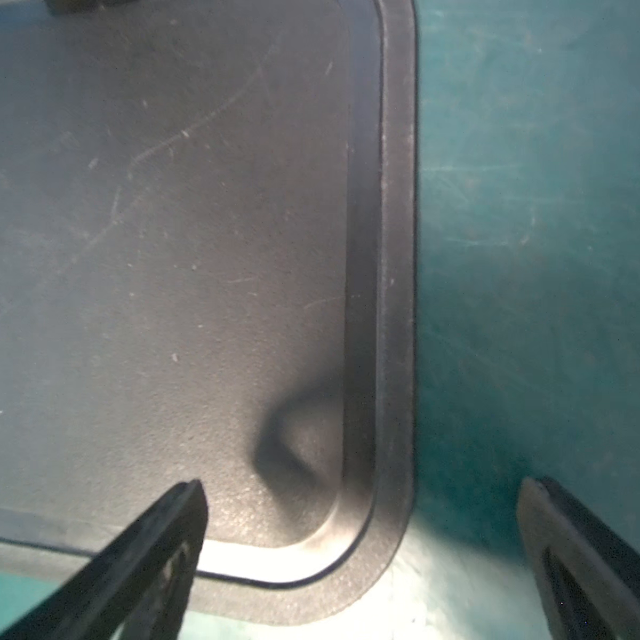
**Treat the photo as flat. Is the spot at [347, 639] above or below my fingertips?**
In the photo, the spot at [347, 639] is below the fingertips.

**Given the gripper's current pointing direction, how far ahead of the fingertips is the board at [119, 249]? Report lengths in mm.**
Projected onto the approach axis, the distance from the fingertips to the board at [119, 249] comes to 58 mm.

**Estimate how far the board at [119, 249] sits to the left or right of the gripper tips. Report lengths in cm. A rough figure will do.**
The lateral offset of the board at [119, 249] from the gripper fingertips is 9 cm to the left.

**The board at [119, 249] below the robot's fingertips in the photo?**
No.

